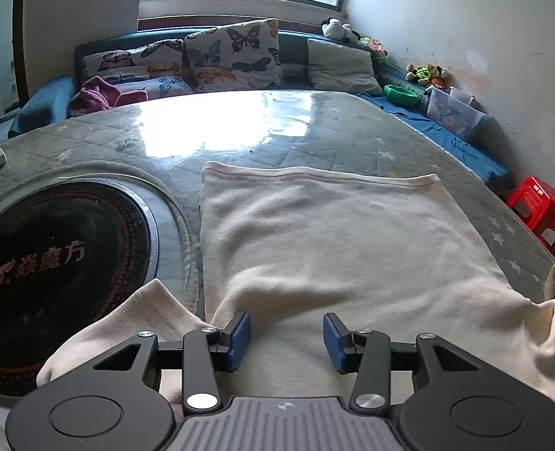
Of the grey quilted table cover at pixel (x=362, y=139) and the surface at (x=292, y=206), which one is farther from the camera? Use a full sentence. Of the surface at (x=292, y=206) and the grey quilted table cover at pixel (x=362, y=139), the one sitting further away is the grey quilted table cover at pixel (x=362, y=139).
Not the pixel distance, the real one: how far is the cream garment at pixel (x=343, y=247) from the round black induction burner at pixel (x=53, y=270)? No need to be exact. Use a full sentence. Between the cream garment at pixel (x=343, y=247) and the round black induction burner at pixel (x=53, y=270), the distance is 24 cm.
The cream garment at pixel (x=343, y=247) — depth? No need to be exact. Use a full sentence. The cream garment at pixel (x=343, y=247) has a depth from the camera of 22 cm.
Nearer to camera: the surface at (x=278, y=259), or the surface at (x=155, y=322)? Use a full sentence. From the camera's viewpoint, the closer of the surface at (x=278, y=259) and the surface at (x=155, y=322) is the surface at (x=155, y=322).
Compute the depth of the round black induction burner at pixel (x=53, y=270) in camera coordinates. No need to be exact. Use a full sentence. From the lens, the round black induction burner at pixel (x=53, y=270) is about 18 cm away.
